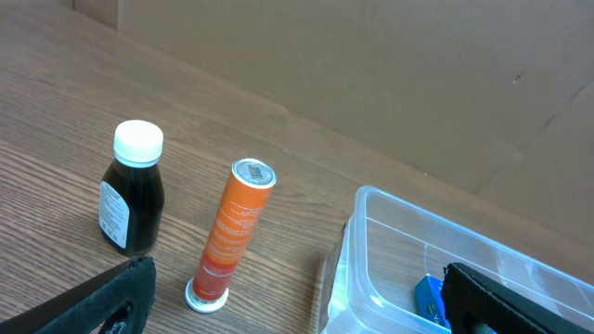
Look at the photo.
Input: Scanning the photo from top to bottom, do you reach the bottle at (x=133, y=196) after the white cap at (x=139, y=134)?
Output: Yes.
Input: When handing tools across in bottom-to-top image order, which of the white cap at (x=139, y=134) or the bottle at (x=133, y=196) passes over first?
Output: The bottle.
